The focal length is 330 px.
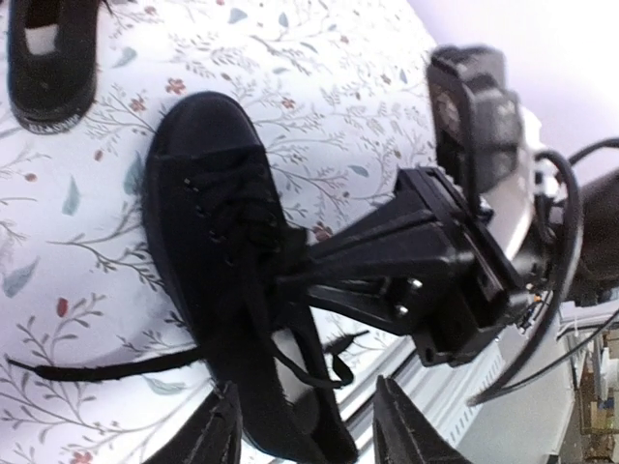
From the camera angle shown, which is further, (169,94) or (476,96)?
(169,94)

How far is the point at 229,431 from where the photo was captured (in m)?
0.08

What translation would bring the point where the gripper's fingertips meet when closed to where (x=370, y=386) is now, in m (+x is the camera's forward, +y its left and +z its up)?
(0.165, -0.055, -0.085)

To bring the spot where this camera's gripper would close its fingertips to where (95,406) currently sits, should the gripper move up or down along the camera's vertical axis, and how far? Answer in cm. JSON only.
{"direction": "down", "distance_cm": 5.4}

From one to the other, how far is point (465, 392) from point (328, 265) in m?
0.31

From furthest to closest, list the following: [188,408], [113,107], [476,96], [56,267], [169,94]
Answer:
[169,94] > [113,107] > [188,408] > [56,267] > [476,96]

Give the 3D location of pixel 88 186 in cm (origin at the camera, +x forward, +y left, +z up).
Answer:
(17.9, 13.9, 2.6)

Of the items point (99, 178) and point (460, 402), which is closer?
point (99, 178)

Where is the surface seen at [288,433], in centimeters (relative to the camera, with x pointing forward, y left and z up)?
(16.2, 1.0, -11.7)

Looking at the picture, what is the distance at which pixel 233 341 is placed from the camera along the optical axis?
170 millimetres

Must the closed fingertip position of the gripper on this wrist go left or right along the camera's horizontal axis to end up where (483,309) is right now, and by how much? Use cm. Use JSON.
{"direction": "right", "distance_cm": 7.9}

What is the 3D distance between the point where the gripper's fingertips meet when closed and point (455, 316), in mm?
85

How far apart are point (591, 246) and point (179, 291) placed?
0.23 meters

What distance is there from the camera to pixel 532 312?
46.2cm

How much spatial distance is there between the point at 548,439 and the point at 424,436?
0.74 metres

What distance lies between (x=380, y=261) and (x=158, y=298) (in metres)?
0.14

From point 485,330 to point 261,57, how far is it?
28.9cm

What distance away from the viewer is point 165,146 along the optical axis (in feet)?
0.59

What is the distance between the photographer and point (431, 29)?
56.0 cm

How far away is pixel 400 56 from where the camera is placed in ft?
1.45

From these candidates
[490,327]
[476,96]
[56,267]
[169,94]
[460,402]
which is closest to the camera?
[476,96]

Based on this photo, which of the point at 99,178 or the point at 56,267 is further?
the point at 99,178

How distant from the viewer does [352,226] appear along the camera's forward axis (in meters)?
0.15

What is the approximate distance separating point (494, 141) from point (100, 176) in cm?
21.6

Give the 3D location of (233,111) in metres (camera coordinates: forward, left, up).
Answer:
(0.205, 0.048, 0.077)

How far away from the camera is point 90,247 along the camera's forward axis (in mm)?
171

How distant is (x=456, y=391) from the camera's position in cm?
31.6
